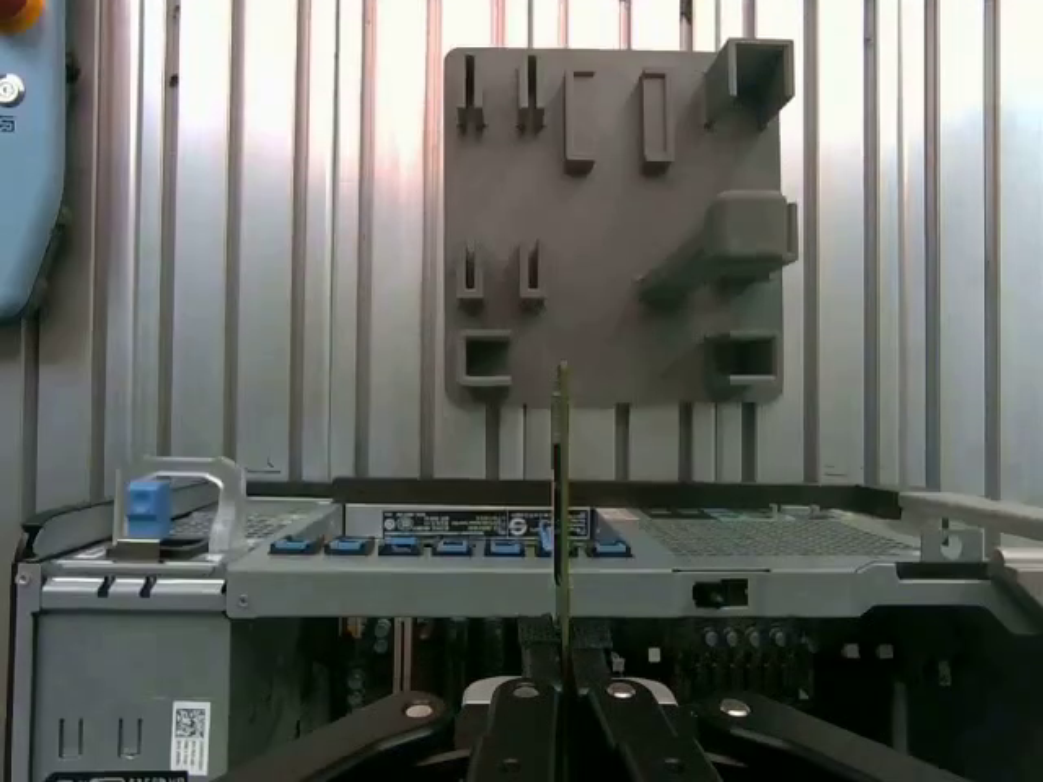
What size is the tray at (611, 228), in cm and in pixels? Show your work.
True size ≈ 21.7 cm
Edge pixels: (619, 51), (621, 405)
Size in pixels = √((621 - 619)² + (405 - 51)²) = 354 px
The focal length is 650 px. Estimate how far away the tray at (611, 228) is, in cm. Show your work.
Depth = focal length × true size / size in pixels = 650 × 21.7 / 354 = 39.8 cm
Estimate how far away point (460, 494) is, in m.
0.376
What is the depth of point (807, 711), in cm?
37.8
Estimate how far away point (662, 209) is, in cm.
39.3
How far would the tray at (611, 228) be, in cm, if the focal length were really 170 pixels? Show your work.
Depth = focal length × true size / size in pixels = 170 × 21.7 / 354 = 10.4 cm
